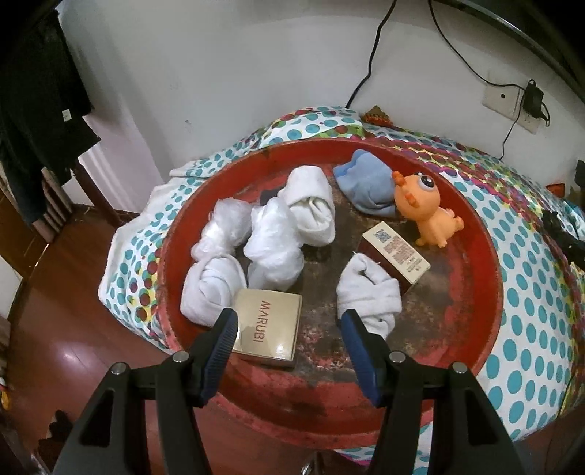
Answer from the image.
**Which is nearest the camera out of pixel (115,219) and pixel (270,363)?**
Pixel (270,363), I think.

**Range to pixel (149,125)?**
Close to 56.0 cm.

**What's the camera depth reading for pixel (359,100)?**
It's 36.9 cm away.

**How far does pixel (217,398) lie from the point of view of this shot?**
11.1 cm from the camera.

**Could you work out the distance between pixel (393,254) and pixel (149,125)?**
Approximately 80.3 cm.

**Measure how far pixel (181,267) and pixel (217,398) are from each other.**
Close to 12.6 cm.

